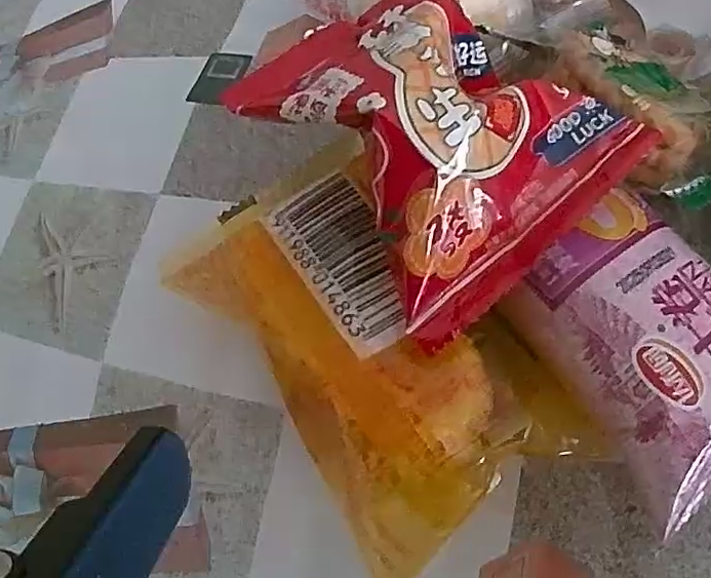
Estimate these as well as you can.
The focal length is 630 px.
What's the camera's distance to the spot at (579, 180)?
13.7 cm.
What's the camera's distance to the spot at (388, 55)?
12.9 cm.
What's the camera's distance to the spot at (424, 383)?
13.0 cm.
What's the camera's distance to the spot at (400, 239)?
12.7 cm.
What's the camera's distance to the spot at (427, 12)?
13.6 cm.
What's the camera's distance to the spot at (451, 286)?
12.8 cm.
